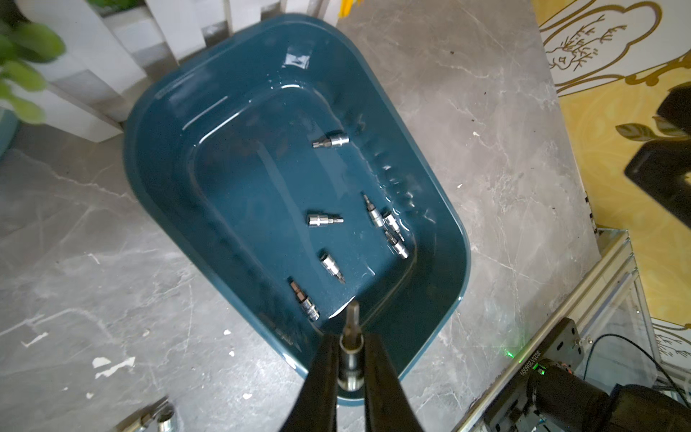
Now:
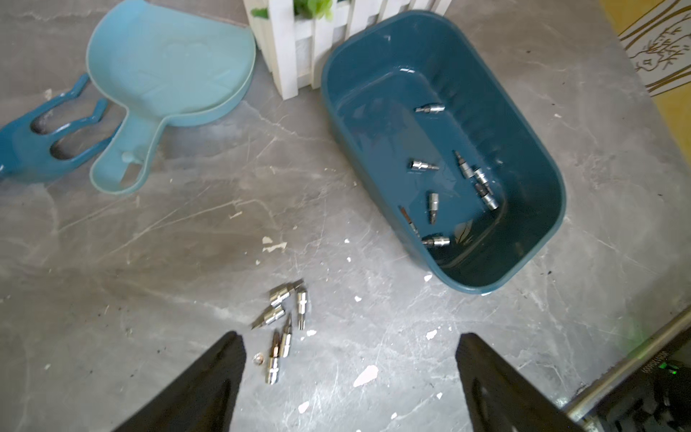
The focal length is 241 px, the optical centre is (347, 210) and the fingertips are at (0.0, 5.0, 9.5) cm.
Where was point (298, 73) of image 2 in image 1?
[105, 109]
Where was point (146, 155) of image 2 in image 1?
out of view
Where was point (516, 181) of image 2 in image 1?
[425, 227]
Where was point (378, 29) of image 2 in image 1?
[229, 49]
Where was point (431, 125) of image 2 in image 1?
[334, 162]
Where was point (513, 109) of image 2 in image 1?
[414, 150]
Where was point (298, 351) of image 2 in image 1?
out of view
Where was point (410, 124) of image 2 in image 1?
[306, 163]
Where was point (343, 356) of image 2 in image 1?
out of view
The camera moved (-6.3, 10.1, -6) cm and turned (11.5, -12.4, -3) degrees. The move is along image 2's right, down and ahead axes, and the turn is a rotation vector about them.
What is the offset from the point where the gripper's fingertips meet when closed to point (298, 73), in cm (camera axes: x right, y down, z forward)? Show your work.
Same point in image 1: (105, 109)
Lens distortion: small
Corrected for the turn = (105, 109) rotated by (-11.5, 12.4, 3) degrees = (205, 165)
Parallax in x = 205 − 298 = -93 px
Pixels from centre = 205 − 347 = -142 px
Depth = (focal length × move right − pixels from centre × move ahead) ÷ parallax = (241 × (-6.3) − (-142) × (-6)) ÷ (-93) = (-1518.3 − 852) ÷ (-93) = -2370.3 ÷ (-93) = 25.5 cm
Right of the camera ≈ -5.1 cm
Down from the camera ≈ -13.5 cm
From the fingertips = (right, down, depth) − fingertips = (-5.1, -13.5, 25.5) − (0.0, 5.0, 9.5) = (-5.1, -18.5, 16.0) cm
Is that point where the fingertips would close? no
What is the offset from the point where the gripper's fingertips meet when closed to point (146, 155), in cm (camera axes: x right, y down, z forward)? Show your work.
Same point in image 1: out of view, so can't triangulate
Depth by eye ≈ 20.3 cm
Right of the camera ≈ -17.0 cm
Down from the camera ≈ -4.3 cm
From the fingertips = (right, down, depth) − fingertips = (-17.0, -4.3, 20.3) − (0.0, 5.0, 9.5) = (-17.0, -9.3, 10.8) cm
Is that point where the fingertips would close? no
